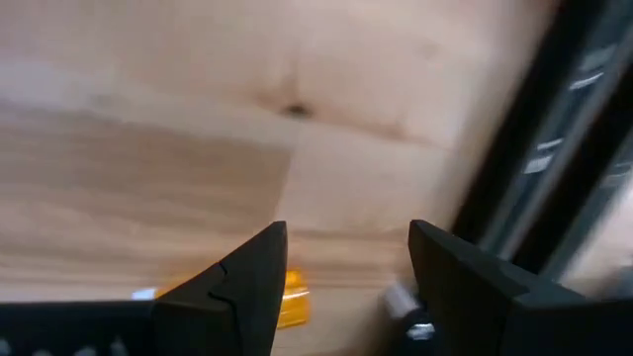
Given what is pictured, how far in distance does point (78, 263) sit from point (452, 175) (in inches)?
6.05

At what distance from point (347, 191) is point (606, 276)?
23.3 cm

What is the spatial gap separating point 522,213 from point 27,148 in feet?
0.61

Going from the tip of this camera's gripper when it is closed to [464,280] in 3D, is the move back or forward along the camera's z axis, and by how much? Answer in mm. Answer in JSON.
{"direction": "back", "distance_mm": 36}

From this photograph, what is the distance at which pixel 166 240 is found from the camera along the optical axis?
0.12 meters

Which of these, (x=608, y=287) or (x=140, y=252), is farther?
(x=608, y=287)

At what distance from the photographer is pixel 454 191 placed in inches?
5.96

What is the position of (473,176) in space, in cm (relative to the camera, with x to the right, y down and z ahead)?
(7.1, -0.1, 15.0)

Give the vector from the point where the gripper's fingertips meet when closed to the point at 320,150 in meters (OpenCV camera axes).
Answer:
(-0.011, -0.029, 0.014)

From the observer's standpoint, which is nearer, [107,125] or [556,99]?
[107,125]

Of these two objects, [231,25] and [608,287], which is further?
[608,287]

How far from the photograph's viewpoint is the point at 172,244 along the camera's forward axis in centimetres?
12.1

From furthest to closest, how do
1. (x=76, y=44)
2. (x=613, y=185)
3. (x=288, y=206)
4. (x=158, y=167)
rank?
(x=613, y=185), (x=288, y=206), (x=158, y=167), (x=76, y=44)

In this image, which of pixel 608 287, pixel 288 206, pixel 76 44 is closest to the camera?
pixel 76 44

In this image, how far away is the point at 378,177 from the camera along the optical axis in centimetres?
13.6

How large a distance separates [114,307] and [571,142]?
6.15 inches

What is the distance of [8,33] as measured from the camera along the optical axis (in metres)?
0.08

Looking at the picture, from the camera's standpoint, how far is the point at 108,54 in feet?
0.30

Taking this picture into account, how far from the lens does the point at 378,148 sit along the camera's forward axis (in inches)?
5.13

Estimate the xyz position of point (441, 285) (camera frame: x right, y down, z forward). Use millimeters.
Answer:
(31, 28, 83)

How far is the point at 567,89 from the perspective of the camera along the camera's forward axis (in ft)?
0.39

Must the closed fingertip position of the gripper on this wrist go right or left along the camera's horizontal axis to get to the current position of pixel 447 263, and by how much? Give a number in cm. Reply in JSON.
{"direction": "right", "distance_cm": 2.0}

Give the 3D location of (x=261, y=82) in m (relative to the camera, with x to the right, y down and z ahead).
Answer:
(-0.020, -0.032, 0.106)

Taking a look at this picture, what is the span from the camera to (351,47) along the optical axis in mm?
110

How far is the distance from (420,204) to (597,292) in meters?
0.20

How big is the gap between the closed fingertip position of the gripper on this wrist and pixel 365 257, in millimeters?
49
